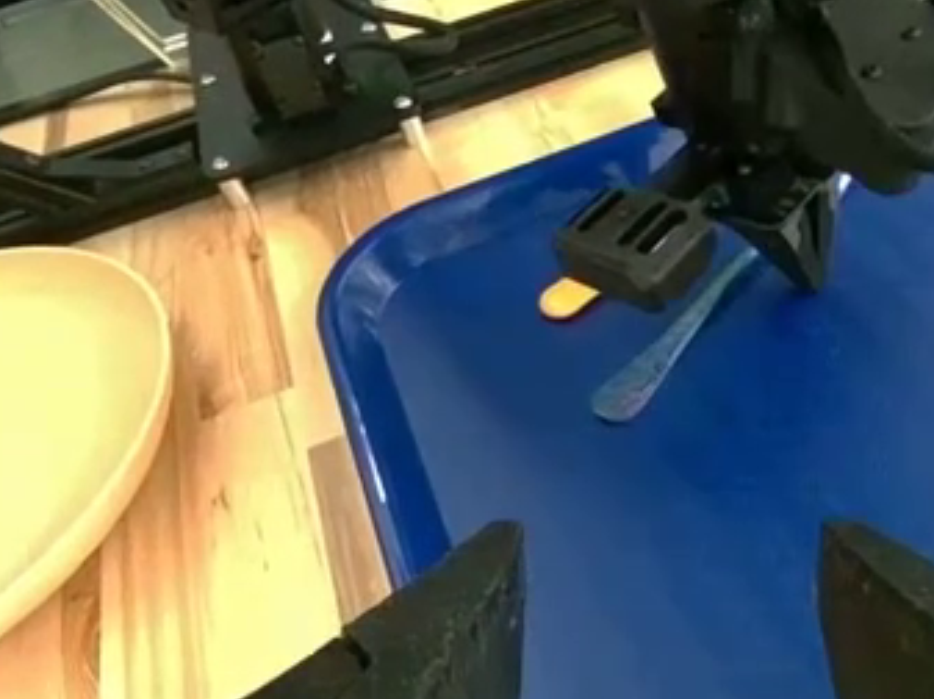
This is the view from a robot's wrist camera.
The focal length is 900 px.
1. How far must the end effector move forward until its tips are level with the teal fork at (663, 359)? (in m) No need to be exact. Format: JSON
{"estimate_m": 0.26}
